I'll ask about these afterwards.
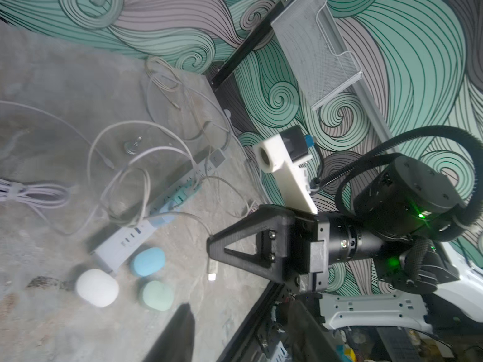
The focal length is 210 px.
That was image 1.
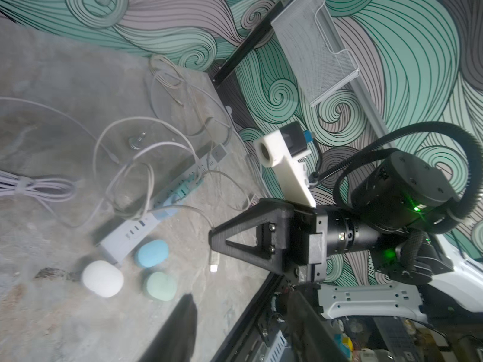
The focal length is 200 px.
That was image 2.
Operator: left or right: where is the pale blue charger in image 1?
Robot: left
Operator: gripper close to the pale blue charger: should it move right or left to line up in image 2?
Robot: left
